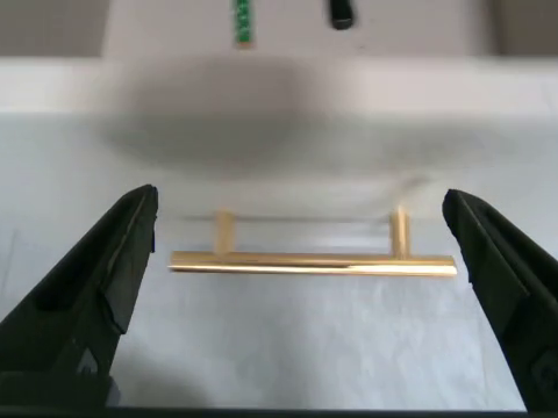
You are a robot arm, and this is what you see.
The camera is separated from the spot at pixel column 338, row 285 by 634 millimeters.
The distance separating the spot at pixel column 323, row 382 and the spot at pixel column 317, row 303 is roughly 120 millimeters.
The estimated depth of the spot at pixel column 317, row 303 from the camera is 631 millimeters.
